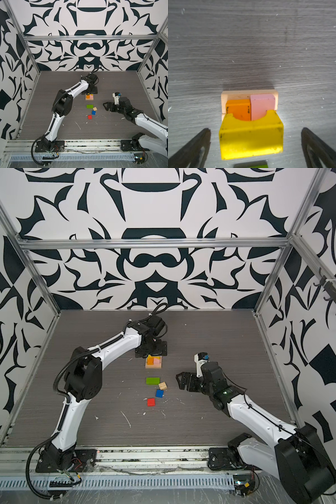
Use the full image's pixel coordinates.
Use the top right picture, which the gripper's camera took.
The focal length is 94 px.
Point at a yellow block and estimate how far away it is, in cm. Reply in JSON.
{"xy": [250, 139], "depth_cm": 8.4}
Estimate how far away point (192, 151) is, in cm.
7.1
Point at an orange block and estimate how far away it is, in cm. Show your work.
Pixel: (238, 108)
Edges: (226, 110), (250, 110)
Size in the image = 250 - 226 = 24 px
Real size ≈ 2.8 cm
Distance = focal length × real size / size in the image = 94 × 2.8 / 24 = 11.0 cm
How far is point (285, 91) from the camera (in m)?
0.144
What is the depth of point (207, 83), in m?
0.127
